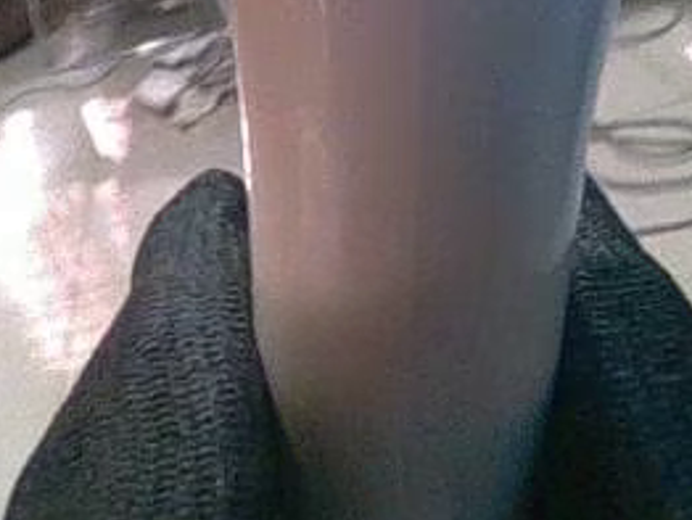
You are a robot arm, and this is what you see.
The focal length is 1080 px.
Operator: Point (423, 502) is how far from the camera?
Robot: roughly 2.8 in
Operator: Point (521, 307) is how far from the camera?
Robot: roughly 2.5 in
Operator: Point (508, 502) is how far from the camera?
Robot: roughly 2.9 in
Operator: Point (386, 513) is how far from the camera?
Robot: roughly 2.8 in
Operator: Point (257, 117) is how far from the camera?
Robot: roughly 2.4 in
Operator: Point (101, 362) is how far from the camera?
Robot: roughly 2.8 in
